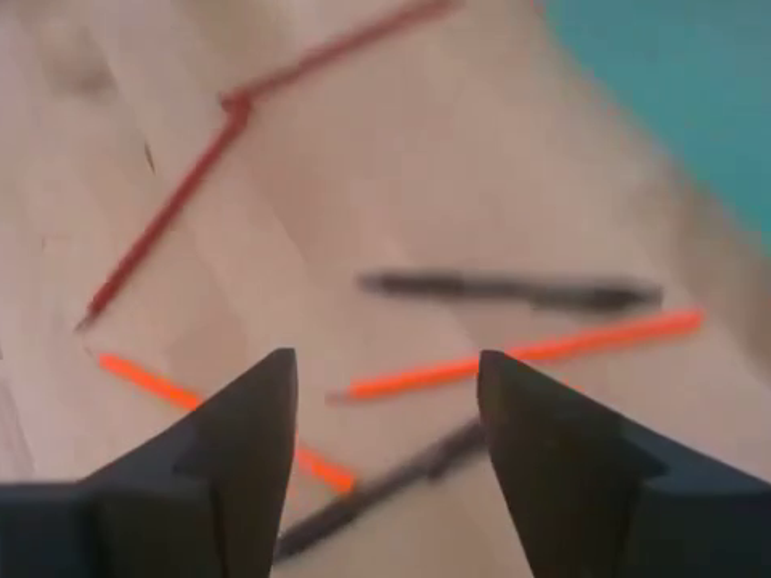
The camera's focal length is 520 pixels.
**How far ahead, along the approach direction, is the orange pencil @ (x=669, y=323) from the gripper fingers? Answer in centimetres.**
Around 11.7 cm

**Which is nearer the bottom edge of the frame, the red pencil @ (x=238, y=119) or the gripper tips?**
The gripper tips

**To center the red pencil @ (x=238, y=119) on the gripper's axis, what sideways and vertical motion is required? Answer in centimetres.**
8.1 cm to the left / 3.8 cm up

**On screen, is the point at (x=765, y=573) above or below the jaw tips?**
Below

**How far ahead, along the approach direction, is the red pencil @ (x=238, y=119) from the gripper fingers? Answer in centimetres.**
Around 25.1 cm

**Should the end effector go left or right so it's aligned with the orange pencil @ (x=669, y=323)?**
Right

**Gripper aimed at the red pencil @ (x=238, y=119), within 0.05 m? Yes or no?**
No

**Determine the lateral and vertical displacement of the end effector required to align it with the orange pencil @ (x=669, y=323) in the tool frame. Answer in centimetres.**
13.3 cm to the right / 4.2 cm down

